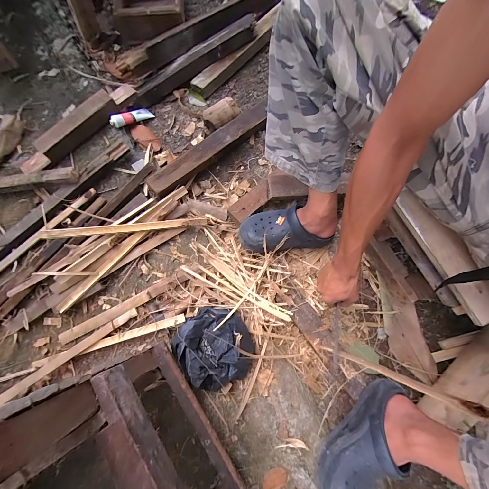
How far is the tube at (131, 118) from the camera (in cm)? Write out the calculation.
Edges: (109, 123), (153, 114)
Actual span: about 14.3 cm
Span in pixels = sqrt((153 - 109)^2 + (123 - 114)^2) = 45 px
Focal length: about 230 px
Distance from the camera = focal length * actual span / span in pixels = 230 * 14.3 / 45 = 73.1 cm
